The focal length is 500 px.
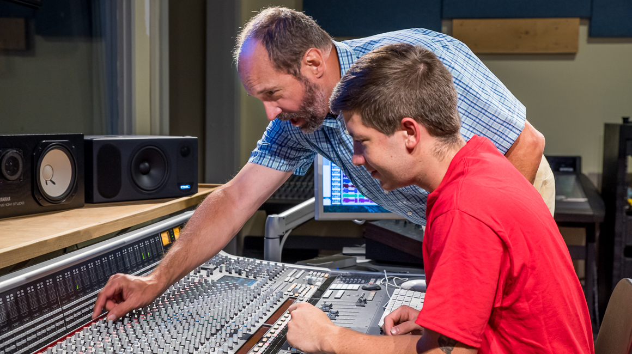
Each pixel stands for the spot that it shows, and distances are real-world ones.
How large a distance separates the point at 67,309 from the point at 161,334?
0.21 m

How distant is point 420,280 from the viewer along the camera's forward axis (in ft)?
5.05

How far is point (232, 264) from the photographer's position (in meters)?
1.54

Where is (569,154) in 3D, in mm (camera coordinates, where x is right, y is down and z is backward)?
(1947, -169, -3818)

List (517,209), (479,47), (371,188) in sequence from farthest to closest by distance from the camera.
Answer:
(479,47) > (371,188) > (517,209)

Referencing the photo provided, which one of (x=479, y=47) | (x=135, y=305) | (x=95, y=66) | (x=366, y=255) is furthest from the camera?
(x=479, y=47)

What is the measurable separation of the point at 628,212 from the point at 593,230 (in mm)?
334

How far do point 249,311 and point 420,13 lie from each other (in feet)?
10.5

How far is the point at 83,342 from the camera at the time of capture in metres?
0.98

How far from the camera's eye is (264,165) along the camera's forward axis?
157cm

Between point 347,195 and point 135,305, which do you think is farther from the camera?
point 347,195

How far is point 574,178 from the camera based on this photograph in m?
3.51

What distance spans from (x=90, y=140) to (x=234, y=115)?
1.67m

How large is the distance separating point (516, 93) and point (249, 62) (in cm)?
313

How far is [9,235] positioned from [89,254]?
6.6 inches

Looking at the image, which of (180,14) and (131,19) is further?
(180,14)

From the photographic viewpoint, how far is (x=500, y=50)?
380 centimetres

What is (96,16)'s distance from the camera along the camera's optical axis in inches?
91.9

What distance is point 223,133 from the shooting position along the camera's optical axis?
3.19m

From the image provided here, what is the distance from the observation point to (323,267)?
167cm

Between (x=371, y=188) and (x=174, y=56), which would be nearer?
(x=371, y=188)

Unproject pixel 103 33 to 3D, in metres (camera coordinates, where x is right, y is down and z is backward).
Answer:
(-1.01, -0.68, -2.35)

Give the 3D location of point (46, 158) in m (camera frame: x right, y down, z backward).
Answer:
(-0.72, -0.05, -1.33)
